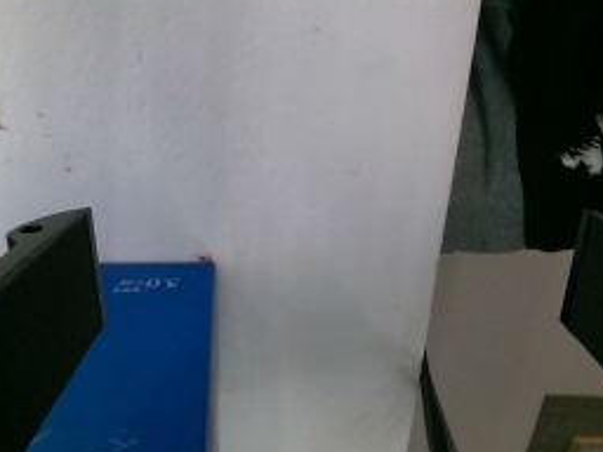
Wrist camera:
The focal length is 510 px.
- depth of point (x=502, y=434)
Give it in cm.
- 136.0 centimetres
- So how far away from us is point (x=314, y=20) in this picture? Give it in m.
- 0.272 metres
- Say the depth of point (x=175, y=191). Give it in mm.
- 294 millimetres
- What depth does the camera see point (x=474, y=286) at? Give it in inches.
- 46.3 inches
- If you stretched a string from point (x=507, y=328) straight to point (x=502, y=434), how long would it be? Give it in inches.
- 13.0 inches
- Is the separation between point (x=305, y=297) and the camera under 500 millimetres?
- Yes
